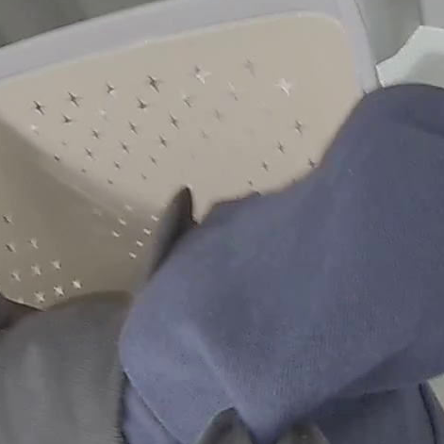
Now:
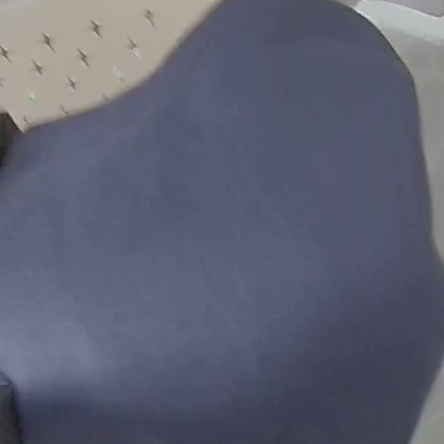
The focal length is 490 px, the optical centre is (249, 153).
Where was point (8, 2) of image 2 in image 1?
[116, 44]
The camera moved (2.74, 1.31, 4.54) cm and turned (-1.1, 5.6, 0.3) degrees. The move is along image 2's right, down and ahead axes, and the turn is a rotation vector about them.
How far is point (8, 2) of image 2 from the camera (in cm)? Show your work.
Match in image 1: (116, 44)
Lens distortion: too large to triangulate
Depth by eye: about 30.3 cm
